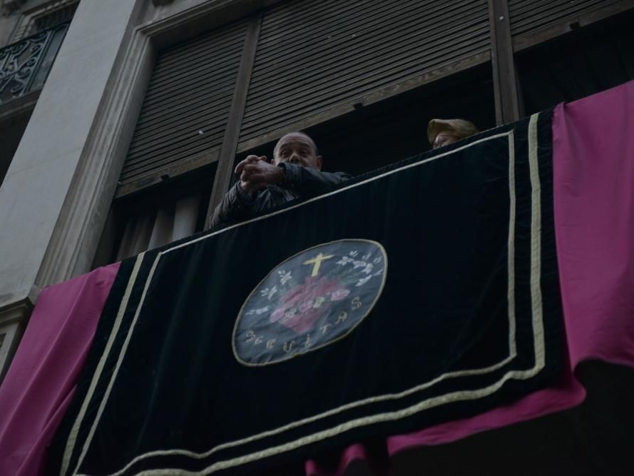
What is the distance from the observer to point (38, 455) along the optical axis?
532cm

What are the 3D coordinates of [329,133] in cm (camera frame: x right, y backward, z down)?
(8, -737, -69)

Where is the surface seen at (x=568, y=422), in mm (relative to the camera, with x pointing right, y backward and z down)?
(936, -4149, 686)

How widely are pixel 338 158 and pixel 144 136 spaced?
1.59m

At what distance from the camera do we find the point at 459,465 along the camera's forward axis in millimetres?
4379

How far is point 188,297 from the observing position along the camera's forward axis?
5.79 m

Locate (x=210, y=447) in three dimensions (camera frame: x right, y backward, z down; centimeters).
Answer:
(-46, -488, 92)

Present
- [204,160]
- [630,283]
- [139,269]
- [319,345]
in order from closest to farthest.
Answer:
[630,283]
[319,345]
[139,269]
[204,160]

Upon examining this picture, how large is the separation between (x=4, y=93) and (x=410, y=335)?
6239 mm

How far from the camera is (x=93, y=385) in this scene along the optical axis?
18.5ft

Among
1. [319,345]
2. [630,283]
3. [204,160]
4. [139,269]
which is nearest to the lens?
[630,283]

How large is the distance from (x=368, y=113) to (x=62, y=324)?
241cm

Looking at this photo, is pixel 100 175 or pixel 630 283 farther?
pixel 100 175

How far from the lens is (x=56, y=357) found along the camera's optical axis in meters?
5.92

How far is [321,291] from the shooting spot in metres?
5.29

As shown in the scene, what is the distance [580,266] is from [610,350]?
1.83 feet

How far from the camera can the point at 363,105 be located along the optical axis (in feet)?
23.5

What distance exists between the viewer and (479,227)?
5.00 metres

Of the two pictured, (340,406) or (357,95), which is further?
(357,95)

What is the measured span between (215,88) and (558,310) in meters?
4.46

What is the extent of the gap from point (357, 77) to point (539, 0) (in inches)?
49.8

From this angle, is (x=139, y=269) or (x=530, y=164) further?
(x=139, y=269)

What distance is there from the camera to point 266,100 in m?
7.81
